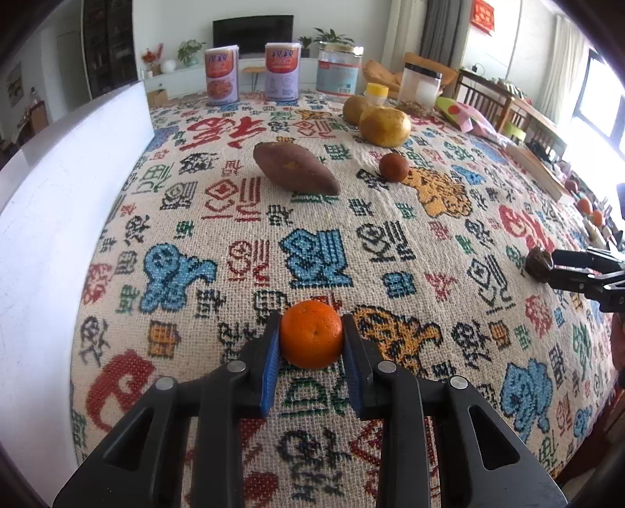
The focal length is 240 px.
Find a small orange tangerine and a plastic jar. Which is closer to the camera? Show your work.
Small orange tangerine: at (311, 333), depth ≈ 9.8 cm
Plastic jar: at (337, 68), depth ≈ 33.0 cm
Depths: 9.8 < 33.0
Closer: small orange tangerine
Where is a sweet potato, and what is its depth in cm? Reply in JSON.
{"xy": [295, 167], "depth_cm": 17.5}
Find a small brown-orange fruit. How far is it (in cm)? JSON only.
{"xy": [393, 167], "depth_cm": 21.0}
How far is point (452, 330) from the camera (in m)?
0.131
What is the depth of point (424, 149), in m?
0.291
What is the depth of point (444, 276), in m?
0.157
